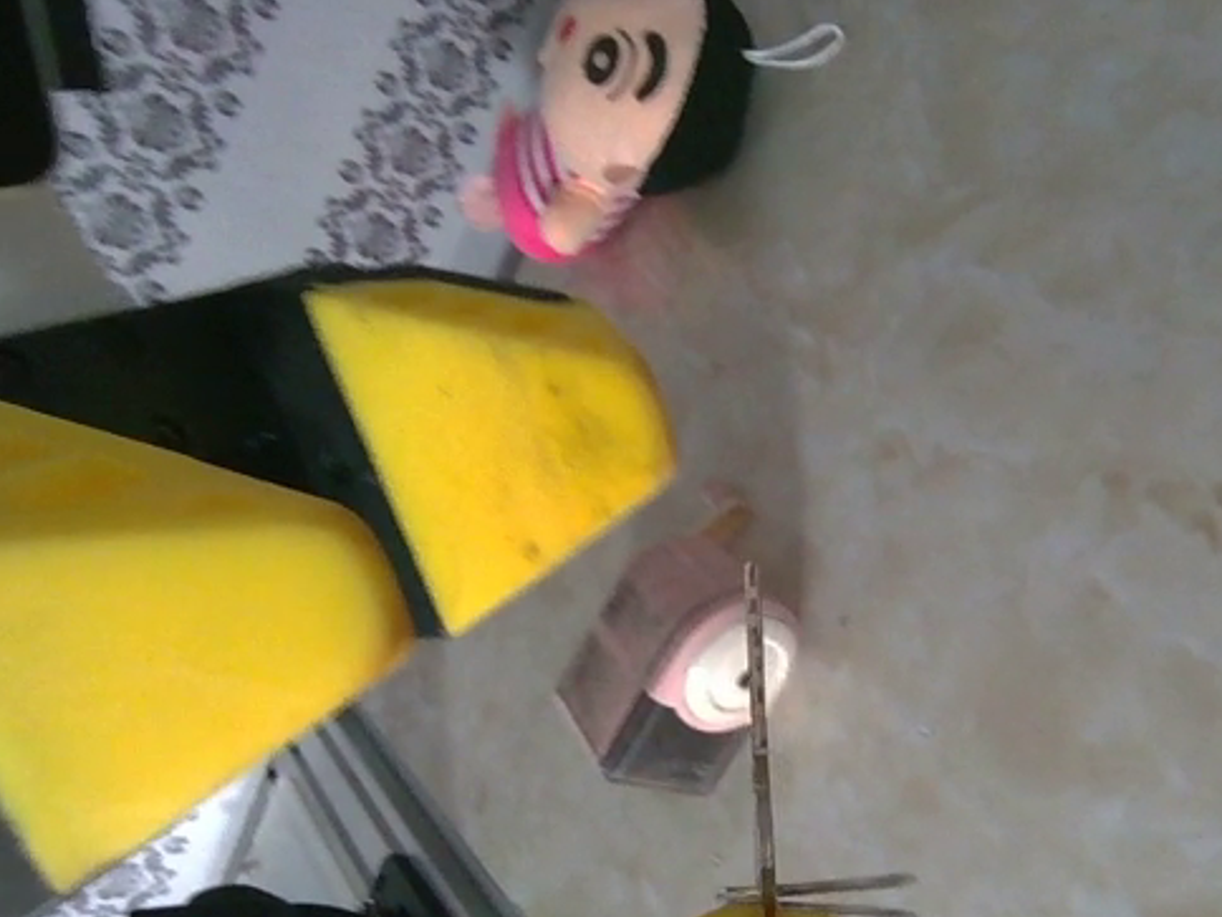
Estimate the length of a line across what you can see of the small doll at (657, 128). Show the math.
Real span ≈ 10.4 cm
Endpoints: (537, 65), (727, 165)
Span in the image = √((727 - 537)² + (165 - 65)²) = 215 px
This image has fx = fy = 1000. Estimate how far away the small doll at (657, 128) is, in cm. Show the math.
Depth = focal length · real span / span in the image = 1000 · 10.4 / 215 = 48.4 cm
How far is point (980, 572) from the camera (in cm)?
33.8
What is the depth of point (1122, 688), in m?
0.29
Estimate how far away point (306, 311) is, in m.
0.12
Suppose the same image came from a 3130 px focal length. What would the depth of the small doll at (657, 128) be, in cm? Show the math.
Depth = focal length · real span / span in the image = 3130 · 10.4 / 215 = 151.4 cm
